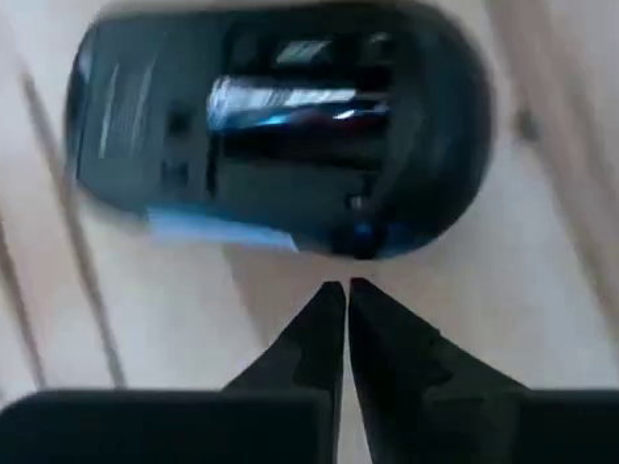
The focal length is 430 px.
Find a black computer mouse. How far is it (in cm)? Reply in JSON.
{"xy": [277, 123], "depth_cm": 9.2}
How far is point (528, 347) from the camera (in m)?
0.117
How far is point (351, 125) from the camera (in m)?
0.088
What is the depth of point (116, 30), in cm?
10.6
